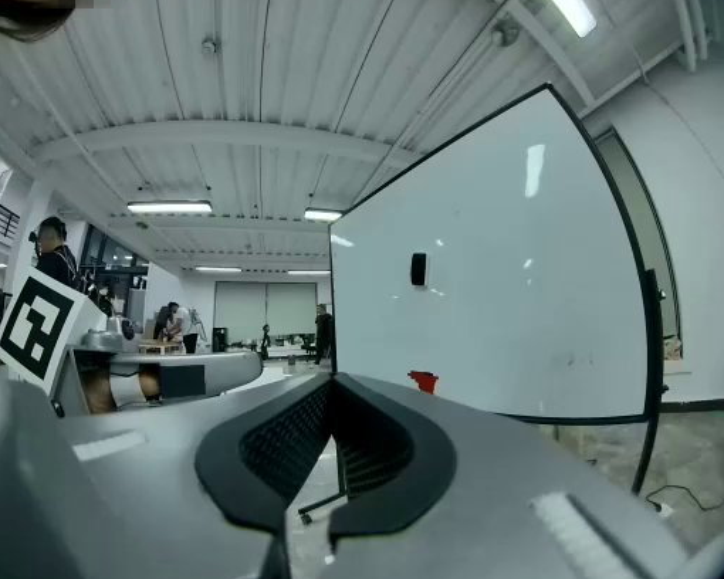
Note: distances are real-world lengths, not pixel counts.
distance the spot at (311, 277) and the spot at (480, 118)
3.35 meters.
What's the camera depth reading for the spot at (480, 118)?
1.48 meters.
Check the photo: how much farther is the spot at (297, 266) than the spot at (171, 393)?
3.59 meters.
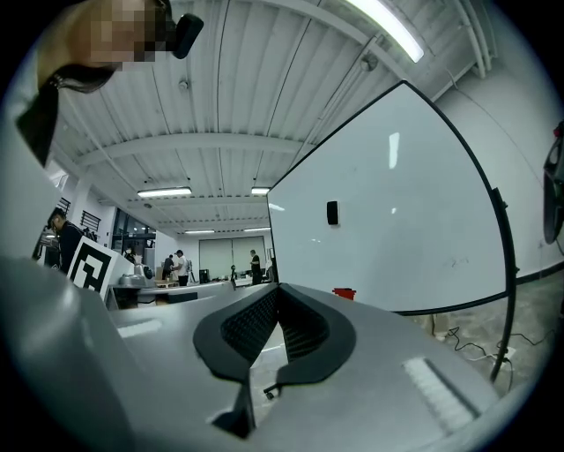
distance the spot at (202, 205) and the spot at (377, 214)
3.42 meters.
What's the camera depth reading for the spot at (202, 205)?
2.92 meters.
Check the photo: how much farther is the spot at (268, 143) than the spot at (377, 214)?
1.26 meters.
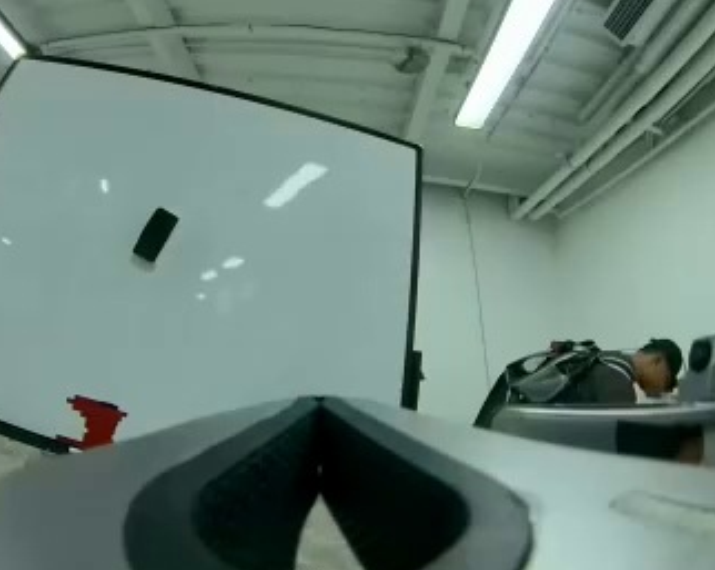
distance the spot at (216, 52) and the spot at (602, 103)
2.47 meters.
What's the camera depth reading for the spot at (478, 103)?
1.64 meters.
Check the photo: how much farther is the spot at (267, 49) than the spot at (240, 245)?
1.01 meters.
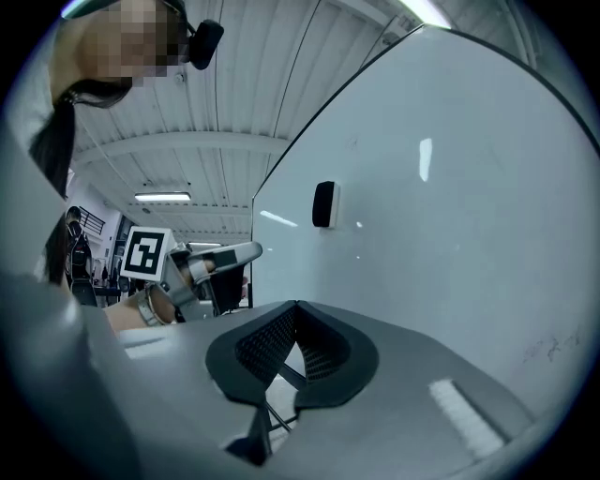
distance the spot at (197, 223) and the spot at (272, 196)
3.72 meters.
What's the camera depth reading for the spot at (272, 196)?
0.61 meters.
Check the photo: how much farther is the spot at (197, 223) than the spot at (410, 142)?
3.08 meters.
